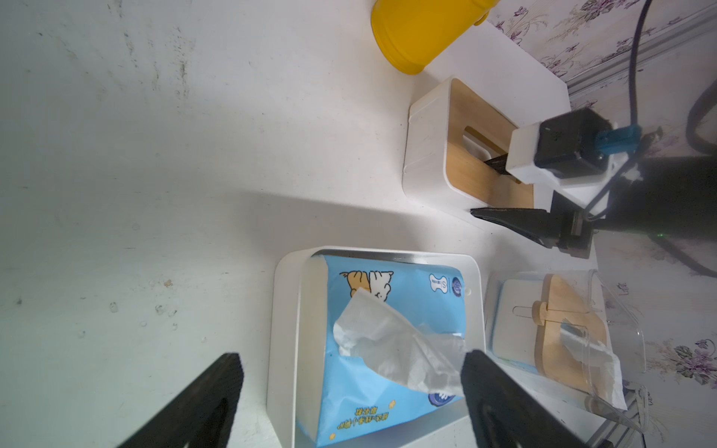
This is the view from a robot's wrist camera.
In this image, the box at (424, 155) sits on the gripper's right.
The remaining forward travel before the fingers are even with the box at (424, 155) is 19.9 cm.
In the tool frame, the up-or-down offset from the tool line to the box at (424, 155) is 2.7 cm up.
